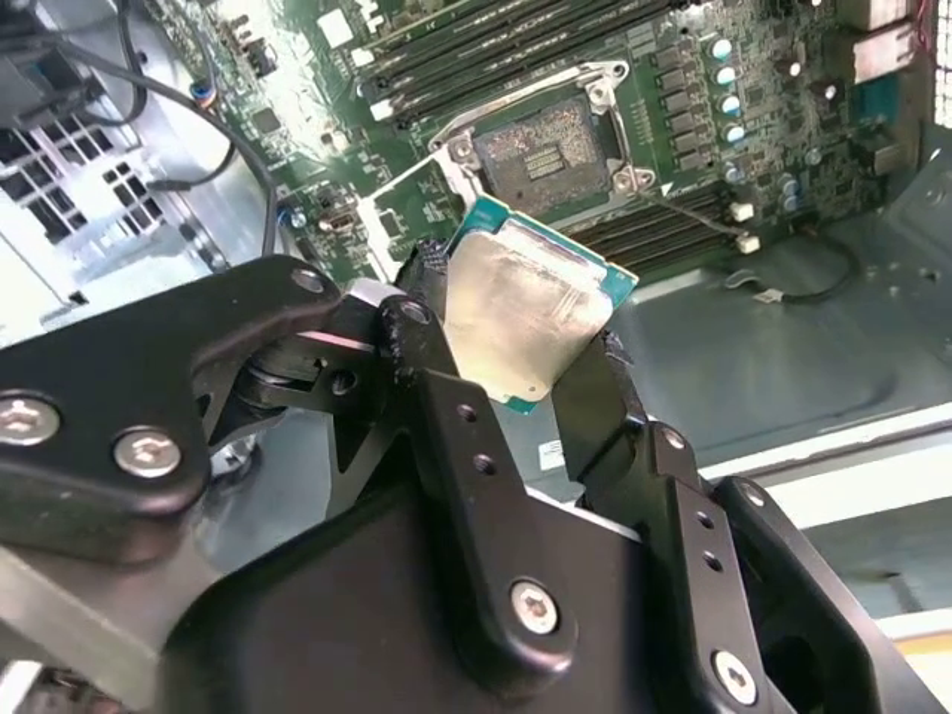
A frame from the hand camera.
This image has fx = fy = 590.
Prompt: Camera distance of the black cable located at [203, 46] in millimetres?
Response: The distance between the lens and the black cable located at [203, 46] is 272 mm.

